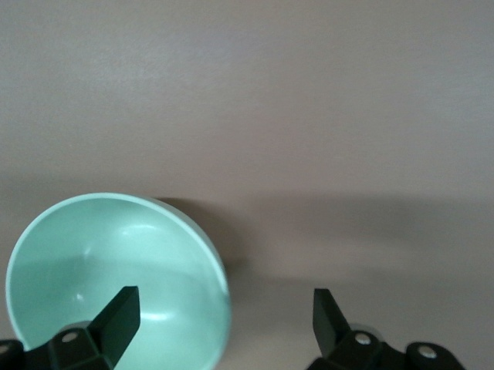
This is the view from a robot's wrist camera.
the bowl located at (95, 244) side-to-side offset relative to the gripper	Left 10.0 cm.
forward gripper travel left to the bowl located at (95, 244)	5.4 cm.
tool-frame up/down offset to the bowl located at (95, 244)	Up 1.1 cm.
